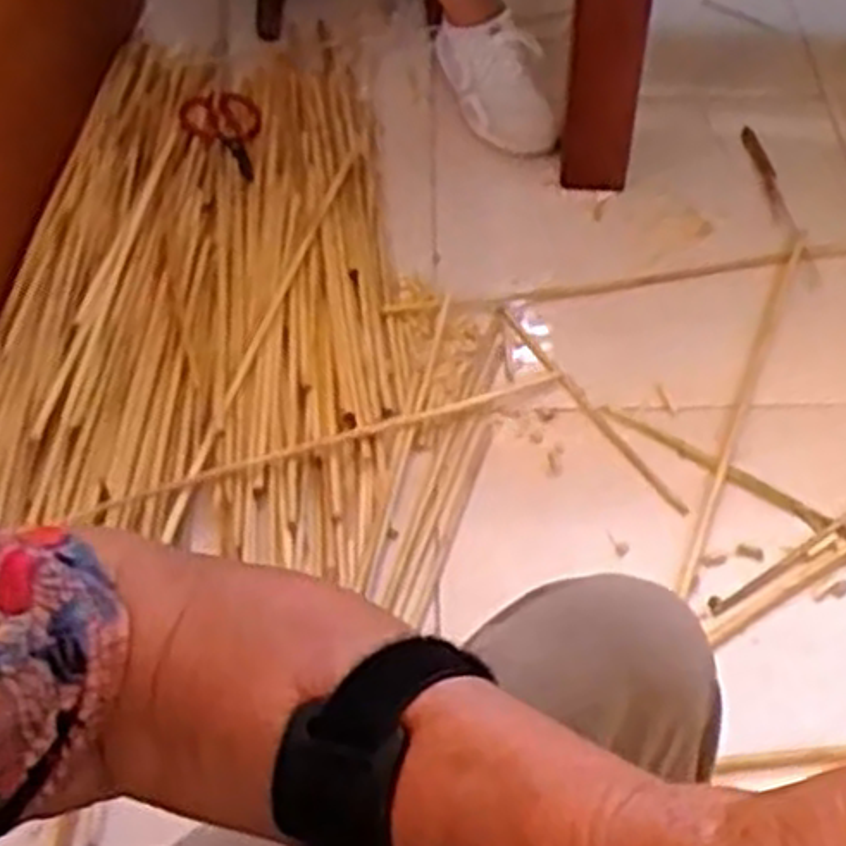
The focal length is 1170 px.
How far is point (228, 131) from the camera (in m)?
1.331
